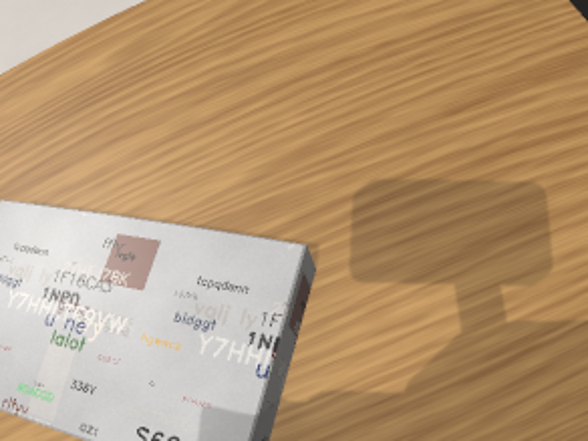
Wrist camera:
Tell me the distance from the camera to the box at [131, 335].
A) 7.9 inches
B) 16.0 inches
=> A
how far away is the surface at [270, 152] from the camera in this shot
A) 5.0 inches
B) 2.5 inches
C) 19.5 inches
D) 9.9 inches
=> D
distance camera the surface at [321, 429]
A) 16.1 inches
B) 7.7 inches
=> B
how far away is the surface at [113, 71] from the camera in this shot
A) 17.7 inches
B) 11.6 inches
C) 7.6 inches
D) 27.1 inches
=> B
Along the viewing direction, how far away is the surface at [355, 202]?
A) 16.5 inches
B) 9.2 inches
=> B
